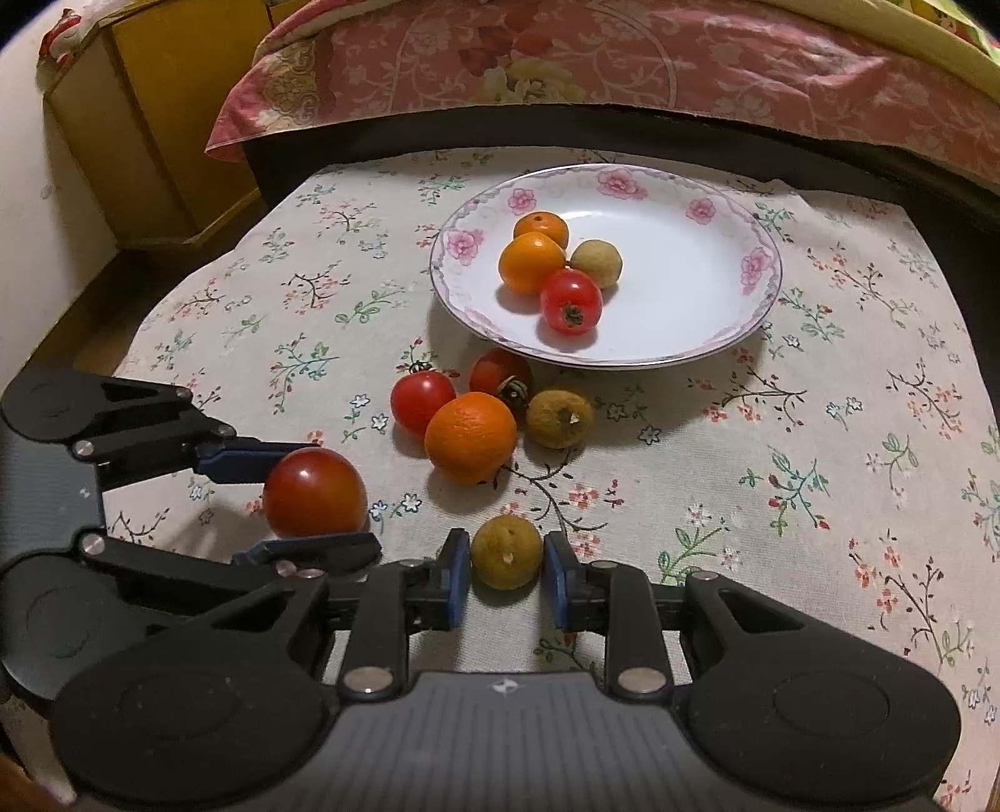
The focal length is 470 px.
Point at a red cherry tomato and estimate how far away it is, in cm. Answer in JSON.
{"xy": [570, 297], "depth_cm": 20.0}
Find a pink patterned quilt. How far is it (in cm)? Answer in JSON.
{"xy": [342, 60], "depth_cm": 32.6}
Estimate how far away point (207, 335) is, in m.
0.277
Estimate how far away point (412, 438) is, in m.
0.208
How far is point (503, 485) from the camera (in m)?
0.189
